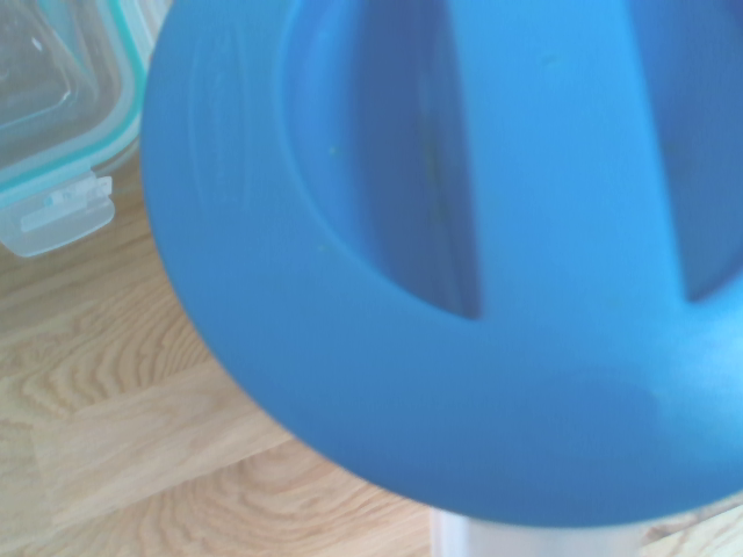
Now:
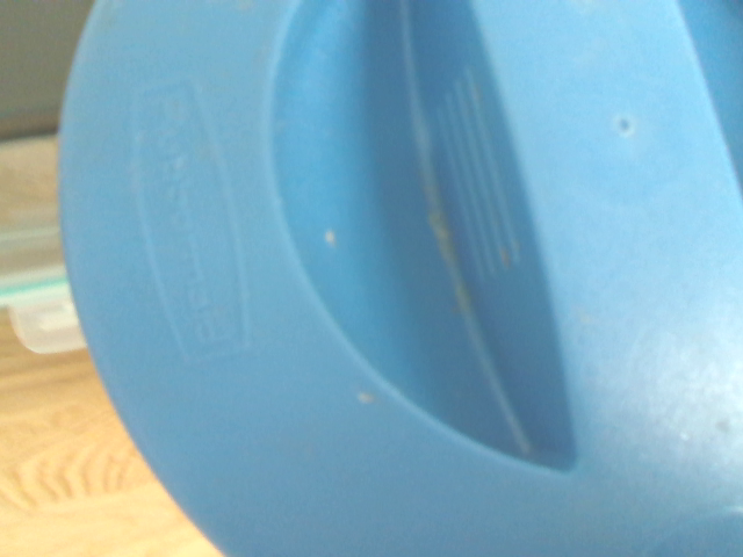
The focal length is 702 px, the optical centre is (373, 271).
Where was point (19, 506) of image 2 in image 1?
[57, 414]
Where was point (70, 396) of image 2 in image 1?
[85, 298]
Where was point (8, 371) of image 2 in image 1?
[19, 284]
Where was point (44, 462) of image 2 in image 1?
[73, 367]
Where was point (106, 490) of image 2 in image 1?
[139, 385]
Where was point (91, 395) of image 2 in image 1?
[105, 293]
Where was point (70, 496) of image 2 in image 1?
[105, 396]
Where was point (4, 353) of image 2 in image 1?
[11, 267]
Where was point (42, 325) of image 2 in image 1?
[23, 227]
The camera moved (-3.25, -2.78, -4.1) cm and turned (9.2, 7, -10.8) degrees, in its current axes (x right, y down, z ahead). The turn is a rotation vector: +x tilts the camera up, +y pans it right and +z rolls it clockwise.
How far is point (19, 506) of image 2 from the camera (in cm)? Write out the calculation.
In image 1: (57, 414)
Lens distortion: small
Without the rotation = (57, 414) rotated by (-9.2, -7, 10.8) degrees = (-104, 472)
Disparity in x = -104 - 19 = -123 px
Pixels from centre = -104 - 373 = -477 px
Depth = (focal length * move right - pixels from centre * move ahead) / disparity = (702 * (-3.25) - (-477) * (-4.1)) / (-123) = (-2281.5 - 1955.7) / (-123) = -4237.2 / (-123) = 34.4 cm
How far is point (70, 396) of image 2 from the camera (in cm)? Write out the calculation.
In image 1: (85, 298)
Lens distortion: small
Without the rotation = (85, 298) rotated by (-9.2, -7, 10.8) degrees = (-36, 350)
Disparity in x = -36 - 70 = -106 px
Pixels from centre = -36 - 373 = -409 px
Depth = (focal length * move right - pixels from centre * move ahead) / disparity = (702 * (-3.25) - (-409) * (-4.1)) / (-106) = (-2281.5 - 1676.9) / (-106) = -3958.4 / (-106) = 37.3 cm
